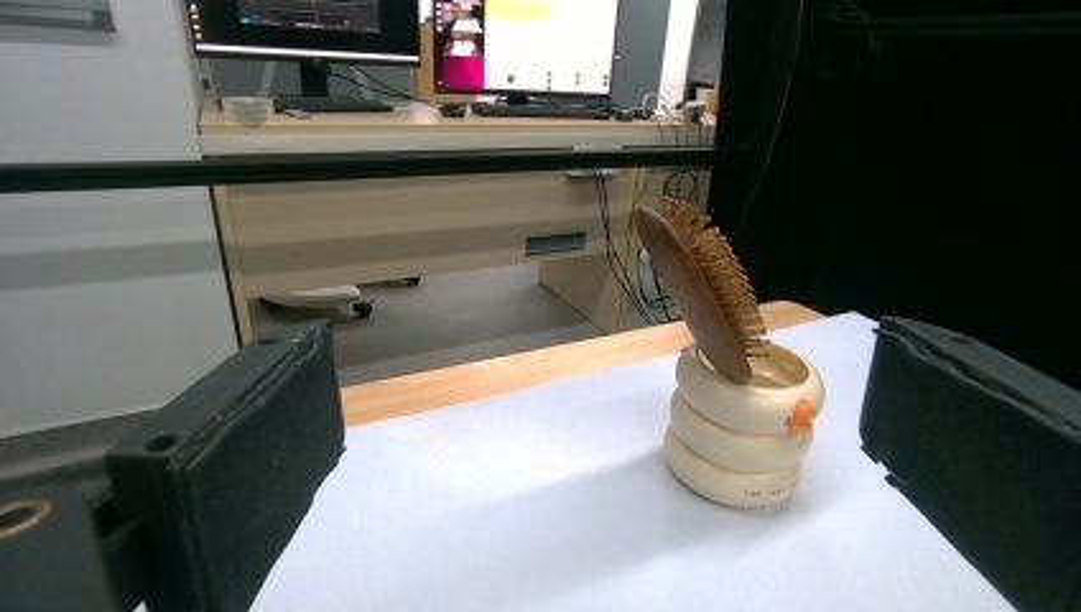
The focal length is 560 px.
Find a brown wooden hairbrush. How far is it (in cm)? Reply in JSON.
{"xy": [699, 269], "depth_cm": 31.8}
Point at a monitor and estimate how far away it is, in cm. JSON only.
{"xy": [523, 49], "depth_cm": 175.3}
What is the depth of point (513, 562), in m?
0.346
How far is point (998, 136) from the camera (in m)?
1.190
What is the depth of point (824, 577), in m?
0.348
